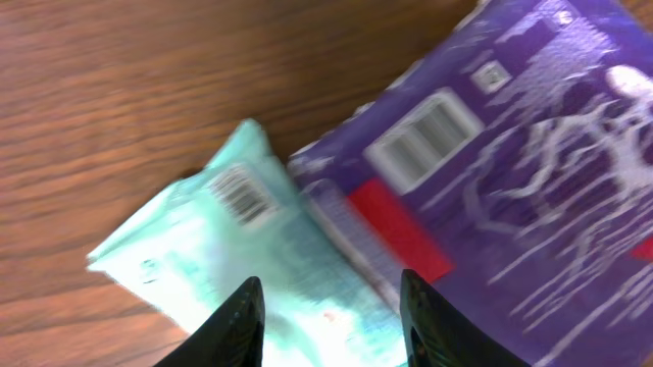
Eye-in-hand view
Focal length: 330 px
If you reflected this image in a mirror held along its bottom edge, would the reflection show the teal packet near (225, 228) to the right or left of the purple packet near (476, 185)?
left
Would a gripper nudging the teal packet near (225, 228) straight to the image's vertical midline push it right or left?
right
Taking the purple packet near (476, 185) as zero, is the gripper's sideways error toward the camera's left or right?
left
